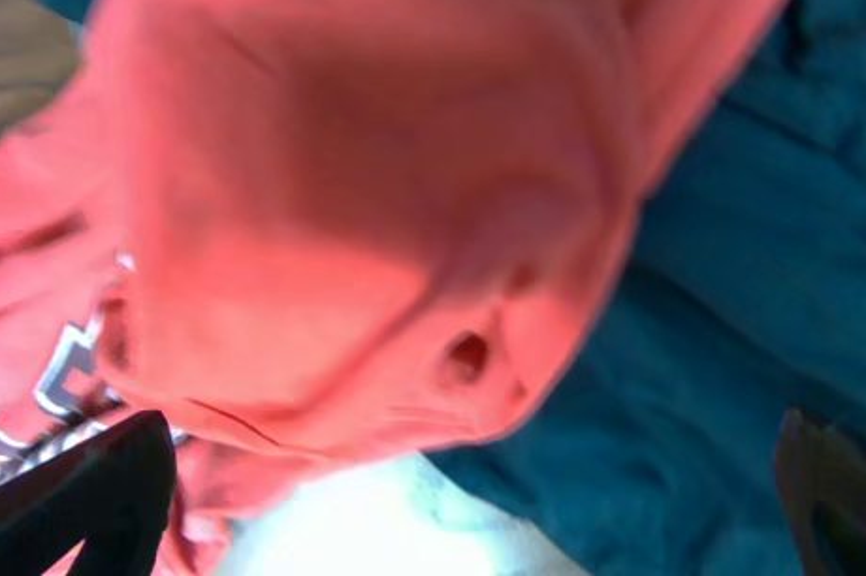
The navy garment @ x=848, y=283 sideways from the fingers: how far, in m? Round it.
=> 0.15 metres right
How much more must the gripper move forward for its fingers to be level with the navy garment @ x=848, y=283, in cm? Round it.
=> 14 centimetres
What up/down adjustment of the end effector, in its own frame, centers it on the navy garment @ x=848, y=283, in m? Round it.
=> 0.05 metres down
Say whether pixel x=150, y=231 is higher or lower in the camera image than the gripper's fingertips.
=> higher
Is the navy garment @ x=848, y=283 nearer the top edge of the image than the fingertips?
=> yes
